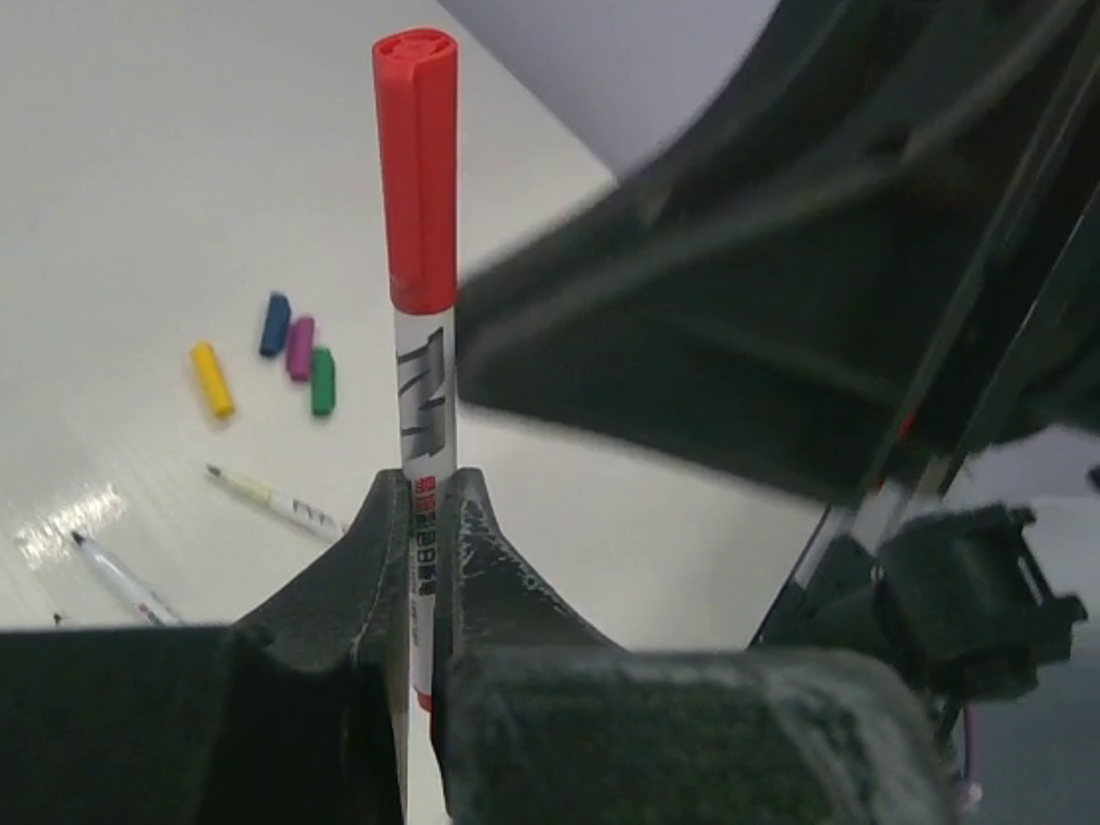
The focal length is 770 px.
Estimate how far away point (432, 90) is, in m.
0.10
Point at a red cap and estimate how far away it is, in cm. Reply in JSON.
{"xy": [416, 62], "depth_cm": 10.0}
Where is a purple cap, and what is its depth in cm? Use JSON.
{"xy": [301, 329], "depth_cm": 44.6}
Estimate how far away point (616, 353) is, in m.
0.13
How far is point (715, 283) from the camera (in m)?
0.13
